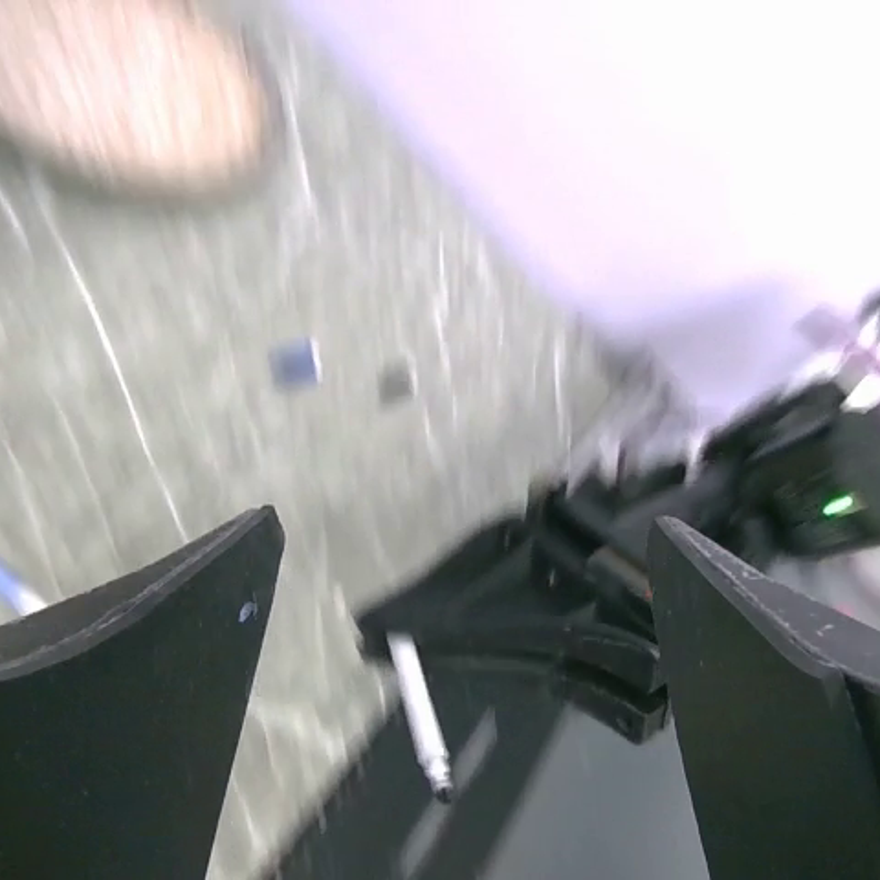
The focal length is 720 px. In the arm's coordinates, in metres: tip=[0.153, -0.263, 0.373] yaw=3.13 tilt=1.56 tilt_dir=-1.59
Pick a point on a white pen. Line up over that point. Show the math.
White pen: pixel (404, 664)
Spot straight below the gripper: (125, 820)
Error right in the image ≈ 0.059 m
Error up in the image ≈ 0.033 m
Image right, in the arm's axes = (cos(yaw), sin(yaw)) = (cos(3.13), sin(3.13)) = (-1.000, 0.012)
Image up, in the arm's axes = (-sin(yaw), cos(yaw)) = (-0.012, -1.000)
Move = error right × image right + error up × image up = 0.059 × (-1.000, 0.012) + 0.033 × (-0.012, -1.000) = (-0.059, -0.032) m
Goal = tip + move = (0.153, -0.263) + (-0.059, -0.032) = (0.094, -0.295) m
Length of the move = √((-0.059)² + (-0.032)²) = 0.067 m
Lined up already (within 0.02 m)? 0.067 ≥ 0.02, so no
